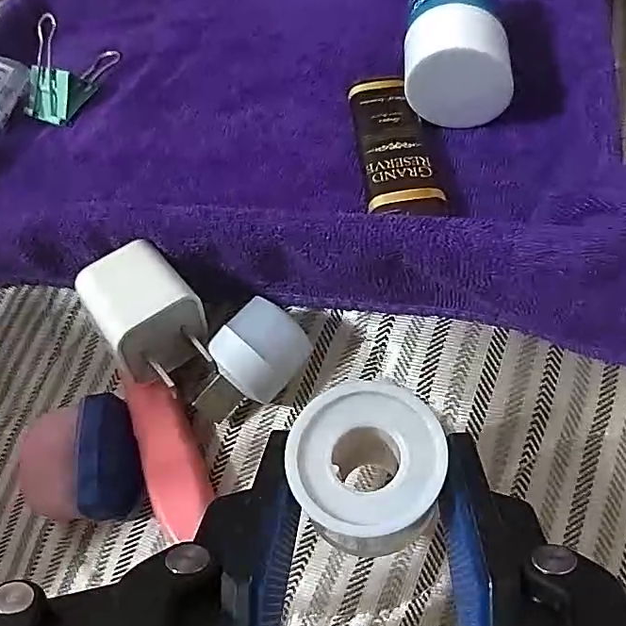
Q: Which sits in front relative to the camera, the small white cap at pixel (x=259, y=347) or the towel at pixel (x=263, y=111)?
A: The small white cap
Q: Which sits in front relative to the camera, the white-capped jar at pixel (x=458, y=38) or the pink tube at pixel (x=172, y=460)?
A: The pink tube
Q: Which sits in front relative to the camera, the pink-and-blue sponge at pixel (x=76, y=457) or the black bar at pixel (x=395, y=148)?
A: The pink-and-blue sponge
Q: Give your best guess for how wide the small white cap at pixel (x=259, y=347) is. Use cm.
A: 2.3cm
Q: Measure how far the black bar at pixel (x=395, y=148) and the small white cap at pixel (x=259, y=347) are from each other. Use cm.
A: 7.7cm
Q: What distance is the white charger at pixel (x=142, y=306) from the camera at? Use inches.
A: 5.6in
